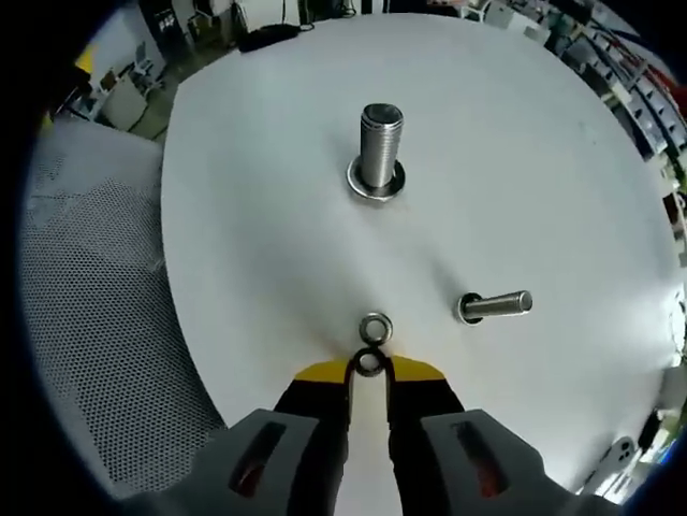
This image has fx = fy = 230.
[INFO] point (473, 106) compared to the small dark metal washer located at (368, 361), nearer: The small dark metal washer located at (368, 361).
[INFO] Distance (the table located at (258, 215), point (422, 307)): 12 centimetres.
[INFO] depth of the thick threaded stud located at (380, 147): 10 centimetres.
[INFO] point (249, 246) depth (from camera): 14 centimetres.
[INFO] closer to viewer the table located at (258, 215) vs the slim bolt located at (492, 305): The slim bolt.
